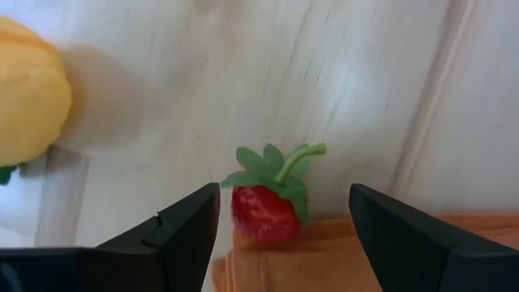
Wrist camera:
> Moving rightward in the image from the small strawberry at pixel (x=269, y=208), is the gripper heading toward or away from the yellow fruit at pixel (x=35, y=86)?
Away from.
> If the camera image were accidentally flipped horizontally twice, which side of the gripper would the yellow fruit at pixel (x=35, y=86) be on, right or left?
Left.
